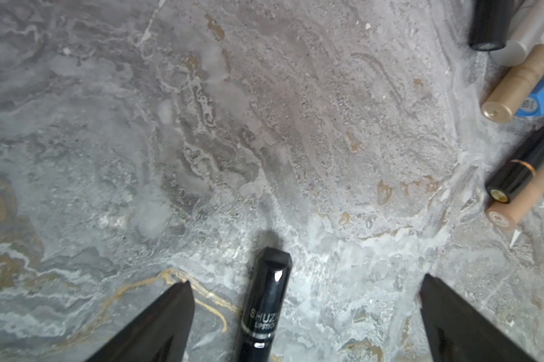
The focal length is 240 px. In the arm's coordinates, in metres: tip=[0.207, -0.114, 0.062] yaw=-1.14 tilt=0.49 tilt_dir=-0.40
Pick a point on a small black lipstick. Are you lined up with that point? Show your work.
Small black lipstick: at (267, 286)
Going straight down, the gripper lands at: (274, 233)
Offset right in the picture ≈ -0.008 m
Offset up in the picture ≈ -0.018 m
Picture right, in the arm's axes = (cos(yaw), sin(yaw)) = (cos(-1.14), sin(-1.14)) = (0.418, -0.909)
Picture up, in the arm's axes = (-sin(yaw), cos(yaw)) = (0.909, 0.418)
Move = offset right * picture right + offset up * picture up = -0.008 * (0.418, -0.909) + (-0.018) * (0.909, 0.418) = (-0.020, 0.000) m
Target = tip + move = (0.207, -0.114) + (-0.020, 0.000) = (0.187, -0.114) m
Length of the move = sqrt((-0.020)^2 + 0.000^2) = 0.02000 m
Lined up (within 0.02 m)? 0.02000 >= 0.02, so no
